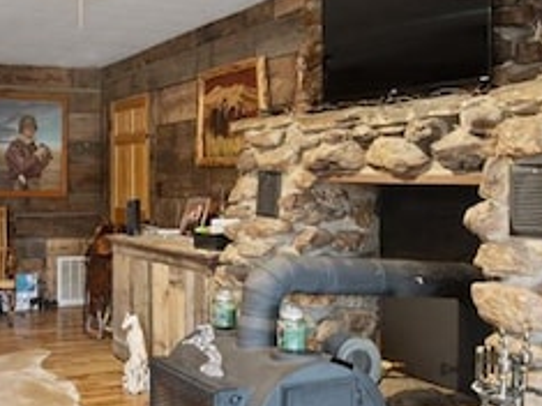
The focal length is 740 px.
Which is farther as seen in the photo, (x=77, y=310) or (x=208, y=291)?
(x=77, y=310)

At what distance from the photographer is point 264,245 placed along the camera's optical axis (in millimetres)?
3839

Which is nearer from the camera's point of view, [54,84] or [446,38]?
[446,38]

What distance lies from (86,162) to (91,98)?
0.66m

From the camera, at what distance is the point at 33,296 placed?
6.87 meters

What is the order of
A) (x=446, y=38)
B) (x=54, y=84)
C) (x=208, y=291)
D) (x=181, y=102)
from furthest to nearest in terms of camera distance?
(x=54, y=84) > (x=181, y=102) > (x=208, y=291) > (x=446, y=38)

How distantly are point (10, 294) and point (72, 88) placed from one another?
220cm

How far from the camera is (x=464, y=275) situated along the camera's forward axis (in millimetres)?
3251

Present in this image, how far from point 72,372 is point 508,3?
328 centimetres

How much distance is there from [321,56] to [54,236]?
13.8 ft

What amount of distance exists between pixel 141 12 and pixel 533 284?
359cm

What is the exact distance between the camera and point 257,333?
2914 mm

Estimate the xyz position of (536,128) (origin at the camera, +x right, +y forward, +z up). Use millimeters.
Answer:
(784, 2575, 222)

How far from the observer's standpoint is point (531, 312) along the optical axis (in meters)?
2.50

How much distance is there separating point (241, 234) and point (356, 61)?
1030 mm

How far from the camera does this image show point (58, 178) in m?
7.32

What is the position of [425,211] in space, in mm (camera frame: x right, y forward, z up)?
(675, 3689, -48)

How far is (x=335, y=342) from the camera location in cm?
289

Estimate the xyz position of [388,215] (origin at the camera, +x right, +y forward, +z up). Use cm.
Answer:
(54, 389, -7)

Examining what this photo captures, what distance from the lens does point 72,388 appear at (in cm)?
436

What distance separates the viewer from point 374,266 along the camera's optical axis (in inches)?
125

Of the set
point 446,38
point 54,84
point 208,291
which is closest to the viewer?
point 446,38
